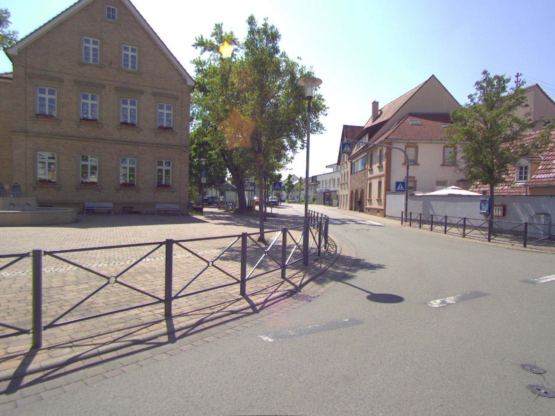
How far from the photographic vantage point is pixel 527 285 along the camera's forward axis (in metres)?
6.58

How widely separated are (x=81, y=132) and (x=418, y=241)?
2204cm

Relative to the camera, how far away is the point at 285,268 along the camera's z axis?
784cm

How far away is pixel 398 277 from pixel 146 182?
2171cm

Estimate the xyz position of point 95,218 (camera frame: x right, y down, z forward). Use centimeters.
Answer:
(-948, 53, 1749)

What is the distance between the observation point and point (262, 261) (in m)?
8.55

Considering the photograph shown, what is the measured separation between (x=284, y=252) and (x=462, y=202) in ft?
51.8

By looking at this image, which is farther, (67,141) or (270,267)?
(67,141)

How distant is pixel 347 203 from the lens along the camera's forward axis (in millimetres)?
51844

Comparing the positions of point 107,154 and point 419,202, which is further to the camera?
point 419,202

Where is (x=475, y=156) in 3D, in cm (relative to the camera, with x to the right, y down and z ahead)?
(1022, -254, 1794)

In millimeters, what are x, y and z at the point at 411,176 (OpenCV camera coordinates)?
(12802, -2829, 32924)

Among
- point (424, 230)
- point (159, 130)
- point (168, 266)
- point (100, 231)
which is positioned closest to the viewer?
point (168, 266)

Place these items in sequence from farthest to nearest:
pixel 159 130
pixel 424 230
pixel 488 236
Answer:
pixel 159 130
pixel 424 230
pixel 488 236

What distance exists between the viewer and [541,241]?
46.6 ft

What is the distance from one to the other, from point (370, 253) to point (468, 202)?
522 inches

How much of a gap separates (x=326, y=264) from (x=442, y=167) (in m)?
28.4

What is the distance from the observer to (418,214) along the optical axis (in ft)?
83.4

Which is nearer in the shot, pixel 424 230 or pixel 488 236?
pixel 488 236

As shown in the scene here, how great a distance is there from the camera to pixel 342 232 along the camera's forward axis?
1633 cm

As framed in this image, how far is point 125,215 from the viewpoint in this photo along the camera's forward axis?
19600 mm

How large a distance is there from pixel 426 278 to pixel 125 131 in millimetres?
22995

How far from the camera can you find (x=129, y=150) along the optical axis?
80.2 feet
